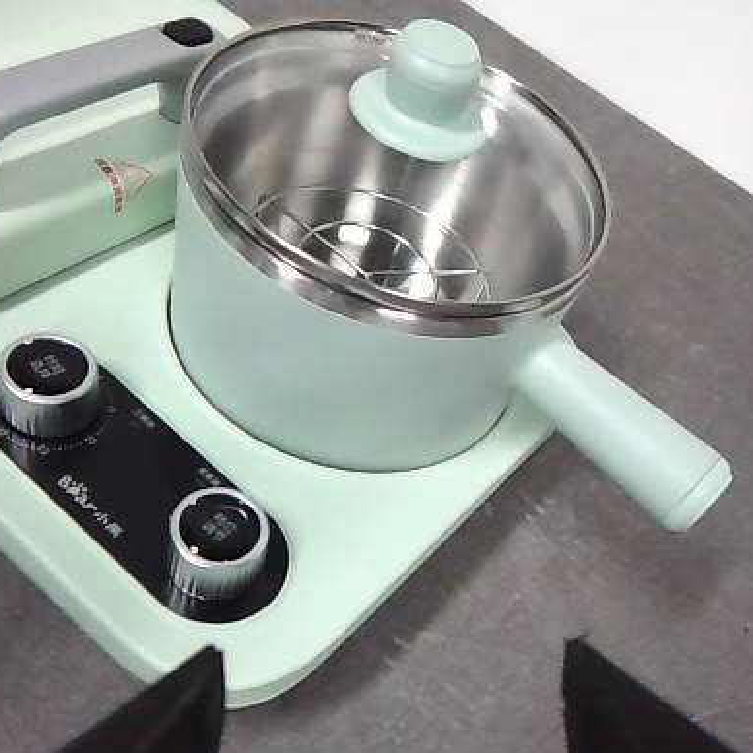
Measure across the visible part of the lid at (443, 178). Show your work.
True size: about 15.4 cm
Endpoints: (187, 178), (600, 178)
Size in pixels = 600 - 187 = 413 px
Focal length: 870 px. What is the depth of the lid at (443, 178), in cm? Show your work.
Distance from the camera = focal length * true size / size in pixels = 870 * 15.4 / 413 = 32.4 cm
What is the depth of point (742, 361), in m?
0.535
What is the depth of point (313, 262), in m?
0.269
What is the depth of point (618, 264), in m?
0.560
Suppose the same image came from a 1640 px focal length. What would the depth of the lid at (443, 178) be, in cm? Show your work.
Distance from the camera = focal length * true size / size in pixels = 1640 * 15.4 / 413 = 61.2 cm
